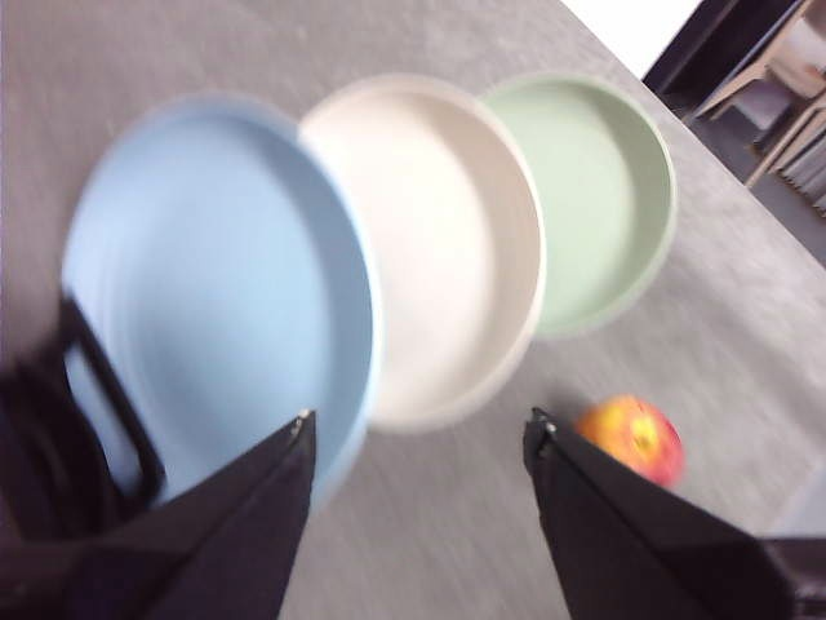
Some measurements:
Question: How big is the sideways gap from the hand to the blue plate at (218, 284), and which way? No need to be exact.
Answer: Left by 11 cm

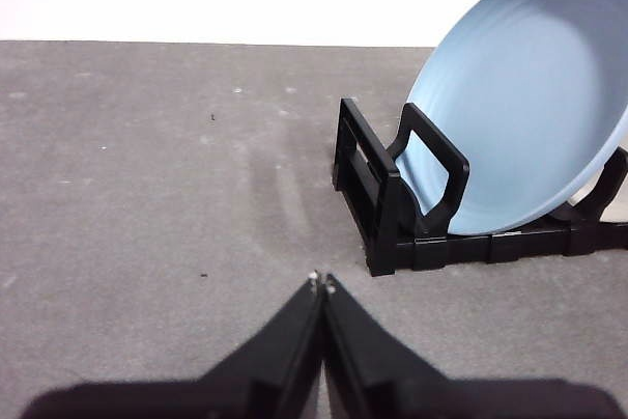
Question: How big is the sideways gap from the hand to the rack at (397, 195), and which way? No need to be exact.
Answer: Right by 5 cm

